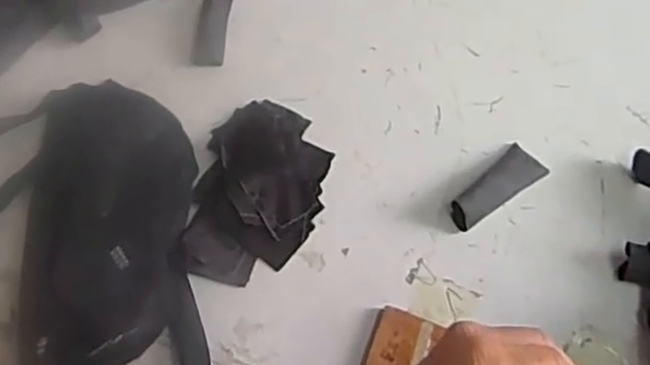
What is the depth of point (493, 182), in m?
0.623
